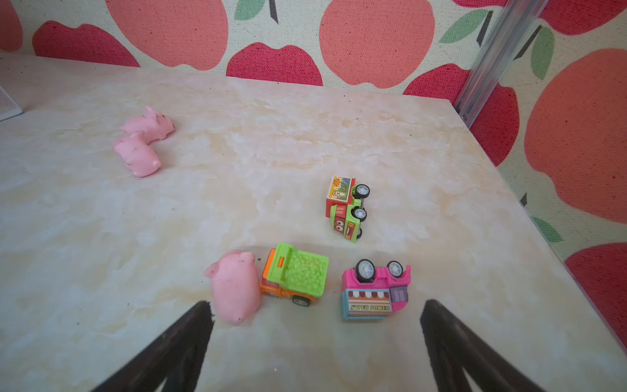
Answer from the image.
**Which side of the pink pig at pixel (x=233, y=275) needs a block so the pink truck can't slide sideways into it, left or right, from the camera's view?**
Right

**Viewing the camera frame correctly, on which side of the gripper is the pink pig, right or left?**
Left

